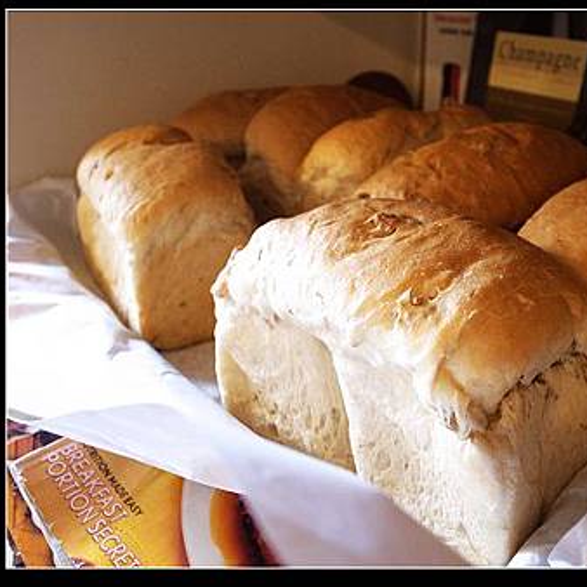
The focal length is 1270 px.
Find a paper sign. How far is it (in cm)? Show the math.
Location: (539, 65)
Endpoints: (494, 59), (584, 72)
Size in the image = √((584 − 494)² + (72 − 59)²) = 91 px
Physical size ≈ 8.5 cm
Depth = focal length × physical size / size in the image = 1270 × 8.5 / 91 = 118.6 cm
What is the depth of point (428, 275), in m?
0.712
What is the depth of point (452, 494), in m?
0.725
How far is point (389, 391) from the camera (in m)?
0.728
